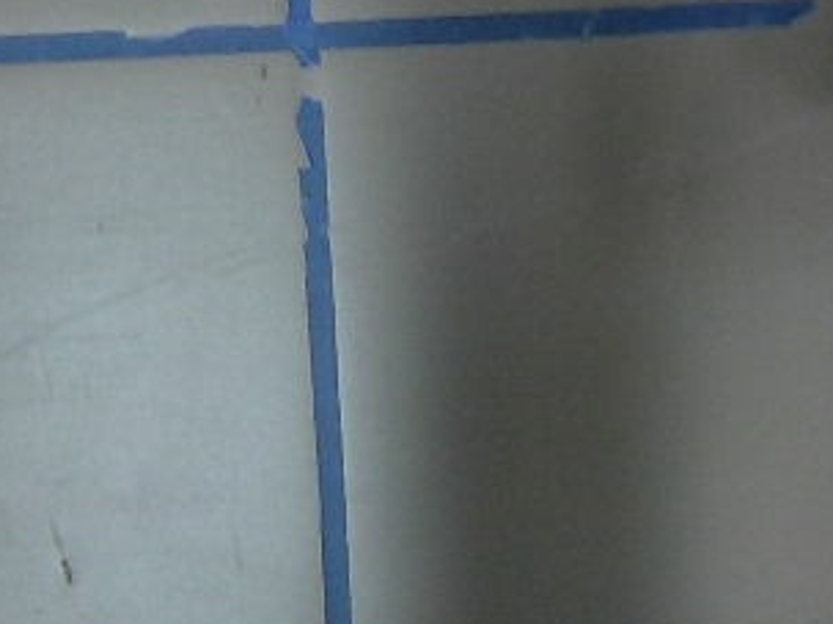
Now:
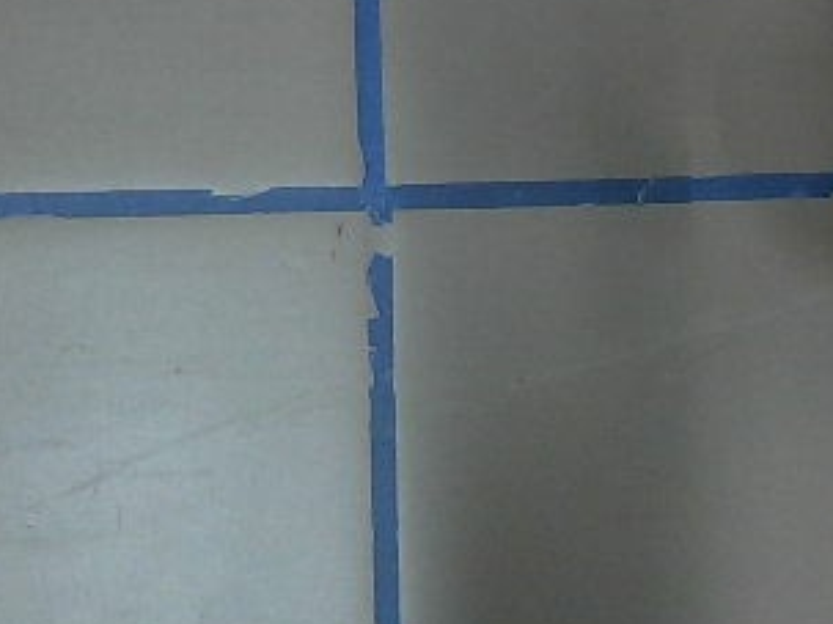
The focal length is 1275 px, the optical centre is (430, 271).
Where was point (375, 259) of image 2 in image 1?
[304, 104]
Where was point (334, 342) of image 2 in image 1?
[264, 194]
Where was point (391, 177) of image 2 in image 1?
[317, 13]
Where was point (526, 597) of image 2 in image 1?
[474, 454]
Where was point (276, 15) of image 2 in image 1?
out of view
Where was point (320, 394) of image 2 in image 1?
[251, 249]
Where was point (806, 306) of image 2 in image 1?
[766, 144]
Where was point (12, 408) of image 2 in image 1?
out of view
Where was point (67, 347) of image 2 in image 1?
out of view
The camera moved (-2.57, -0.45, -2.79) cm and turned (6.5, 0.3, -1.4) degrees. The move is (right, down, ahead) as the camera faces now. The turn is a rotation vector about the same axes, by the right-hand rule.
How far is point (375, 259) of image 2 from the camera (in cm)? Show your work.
Same point in image 1: (304, 104)
Lens distortion: small
Corrected for the turn = (304, 104) rotated by (-6.5, -0.3, 1.4) degrees = (301, 246)
Parallax in x = 301 - 375 = -74 px
Pixels from centre = 301 - 430 = -129 px
Depth = (focal length * move right - pixels from centre * move ahead) / parallax = (1275 * (-2.57) - (-129) * (-2.79)) / (-74) = (-3276.75 - 359.91) / (-74) = -3636.66 / (-74) = 49.1 cm
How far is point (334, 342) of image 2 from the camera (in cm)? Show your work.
Same point in image 1: (264, 194)
Lens distortion: small
Corrected for the turn = (264, 194) rotated by (-6.5, -0.3, 1.4) degrees = (257, 335)
Parallax in x = 257 - 334 = -77 px
Pixels from centre = 257 - 430 = -173 px
Depth = (focal length * move right - pixels from centre * move ahead) / parallax = (1275 * (-2.57) - (-173) * (-2.79)) / (-77) = (-3276.75 - 482.67) / (-77) = -3759.42 / (-77) = 48.8 cm
